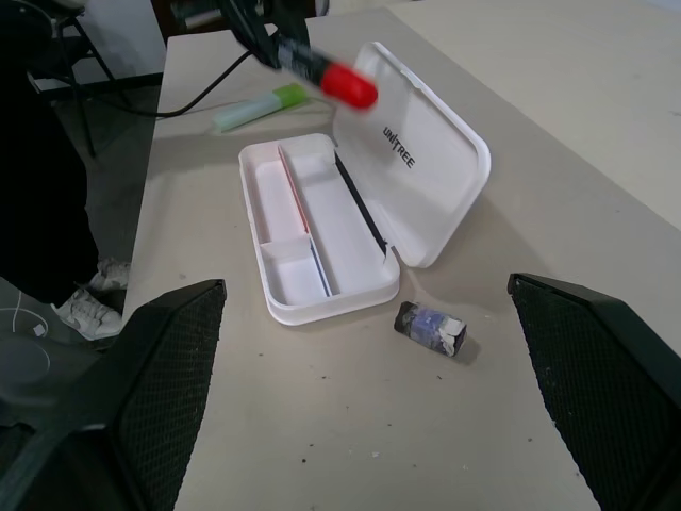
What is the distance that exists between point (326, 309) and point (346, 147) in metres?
0.170

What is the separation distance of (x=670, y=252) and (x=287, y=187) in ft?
0.947

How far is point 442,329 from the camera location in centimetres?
23.1

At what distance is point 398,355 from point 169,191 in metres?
0.255

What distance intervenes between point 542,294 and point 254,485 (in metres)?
0.167

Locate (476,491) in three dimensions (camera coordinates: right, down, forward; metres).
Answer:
(0.064, 0.106, 0.186)

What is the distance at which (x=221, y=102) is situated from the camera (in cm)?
49.9

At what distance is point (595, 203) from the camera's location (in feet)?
1.072

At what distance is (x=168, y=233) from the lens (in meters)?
0.332

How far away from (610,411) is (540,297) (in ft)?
0.094

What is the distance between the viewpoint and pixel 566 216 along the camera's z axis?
31.8cm

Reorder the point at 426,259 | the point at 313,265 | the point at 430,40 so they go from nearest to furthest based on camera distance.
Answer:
the point at 426,259 < the point at 313,265 < the point at 430,40

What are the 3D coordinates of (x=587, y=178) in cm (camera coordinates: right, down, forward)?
(21.6, -6.5, 35.2)

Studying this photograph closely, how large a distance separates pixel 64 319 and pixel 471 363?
4.027ft

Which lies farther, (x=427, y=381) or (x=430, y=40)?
(x=430, y=40)

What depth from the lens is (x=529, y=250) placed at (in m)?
0.294

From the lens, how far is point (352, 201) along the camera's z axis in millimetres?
340

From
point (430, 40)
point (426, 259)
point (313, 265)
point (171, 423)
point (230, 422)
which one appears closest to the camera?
point (171, 423)

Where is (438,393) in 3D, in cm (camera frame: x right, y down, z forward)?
(5.6, 7.4, 22.2)

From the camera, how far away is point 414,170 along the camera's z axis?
0.278 meters

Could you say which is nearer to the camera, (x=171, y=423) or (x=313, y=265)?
(x=171, y=423)

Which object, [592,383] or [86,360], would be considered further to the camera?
[86,360]

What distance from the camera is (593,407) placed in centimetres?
7.1
